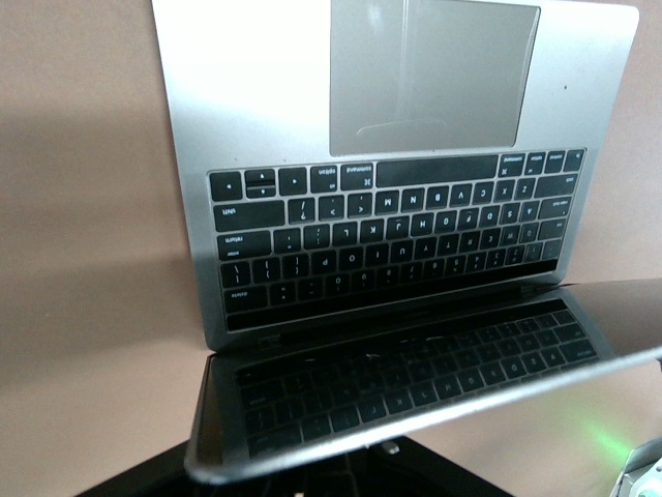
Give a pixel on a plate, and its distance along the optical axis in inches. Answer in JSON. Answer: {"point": null, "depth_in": null}
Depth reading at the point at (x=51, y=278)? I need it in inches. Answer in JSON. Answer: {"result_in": 8.6}
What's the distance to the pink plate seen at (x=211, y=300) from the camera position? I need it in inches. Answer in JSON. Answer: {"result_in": null}
